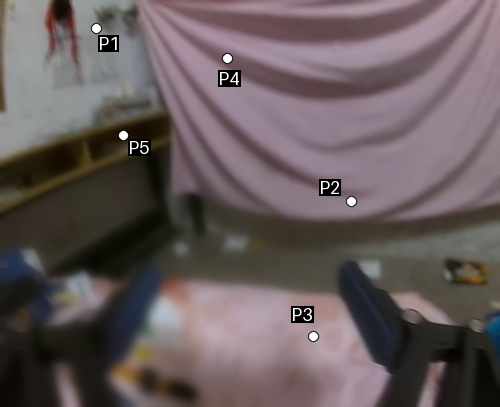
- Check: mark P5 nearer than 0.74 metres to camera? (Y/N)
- N
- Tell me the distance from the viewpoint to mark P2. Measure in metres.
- approx. 0.878 metres
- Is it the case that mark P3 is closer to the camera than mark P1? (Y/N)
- Y
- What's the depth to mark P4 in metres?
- approx. 0.898 metres
